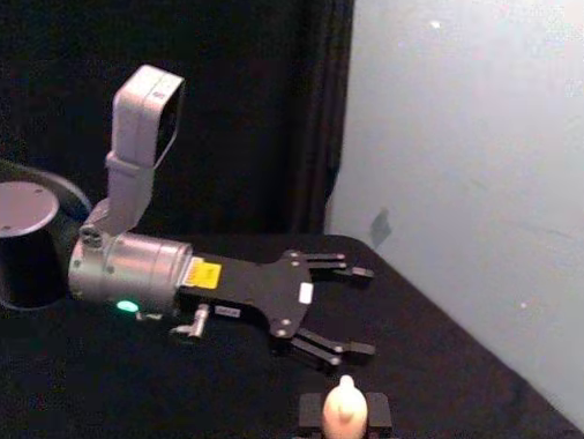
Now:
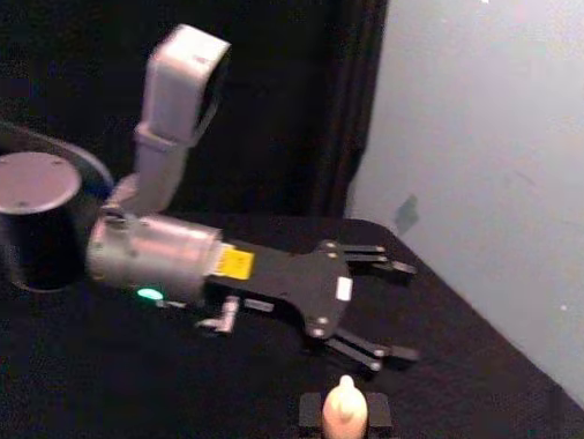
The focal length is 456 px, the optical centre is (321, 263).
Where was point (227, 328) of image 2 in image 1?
[198, 333]
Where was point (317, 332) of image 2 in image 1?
[281, 332]
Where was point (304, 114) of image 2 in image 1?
[279, 136]
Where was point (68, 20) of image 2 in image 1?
[49, 57]
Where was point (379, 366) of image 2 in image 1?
[338, 361]
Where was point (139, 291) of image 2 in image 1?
[117, 304]
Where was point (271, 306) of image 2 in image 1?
[238, 311]
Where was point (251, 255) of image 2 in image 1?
[219, 267]
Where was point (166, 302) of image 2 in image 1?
[144, 314]
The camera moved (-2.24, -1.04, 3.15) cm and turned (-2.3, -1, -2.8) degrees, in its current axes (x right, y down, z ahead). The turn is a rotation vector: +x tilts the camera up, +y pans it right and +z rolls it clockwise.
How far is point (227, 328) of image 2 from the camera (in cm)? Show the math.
In image 1: (198, 333)
Lens distortion: small
Corrected for the turn = (198, 333) rotated by (2.3, 1, 2.8) degrees = (204, 308)
Shift in x = 204 − 227 = -23 px
Pixels from centre = 204 − 321 = -117 px
Depth = (focal length × move right − pixels from centre × move ahead) / shift = (456 × (-2.24) − (-117) × 3.15) / (-23) = (-1021.44 − (-368.55)) / (-23) = -652.89 / (-23) = 28.4 cm
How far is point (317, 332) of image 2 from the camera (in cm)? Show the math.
In image 1: (281, 332)
Lens distortion: small
Corrected for the turn = (281, 332) rotated by (2.3, 1, 2.8) degrees = (286, 311)
Shift in x = 286 − 317 = -31 px
Pixels from centre = 286 − 321 = -35 px
Depth = (focal length × move right − pixels from centre × move ahead) / shift = (456 × (-2.24) − (-35) × 3.15) / (-31) = (-1021.44 − (-110.25)) / (-31) = -911.19 / (-31) = 29.4 cm
